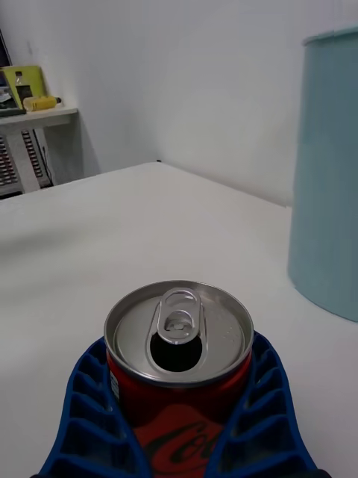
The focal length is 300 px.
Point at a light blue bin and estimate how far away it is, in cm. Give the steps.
Pixel: (324, 244)
Opposite edges: (322, 35), (322, 307)
Size in pixels = 307 - 35 = 272 px
Actual size ≈ 22.1 cm
Depth = focal length × actual size / size in pixels = 300 × 22.1 / 272 = 24.4 cm
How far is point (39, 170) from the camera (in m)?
3.102
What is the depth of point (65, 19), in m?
1.095
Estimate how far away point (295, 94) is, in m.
0.407
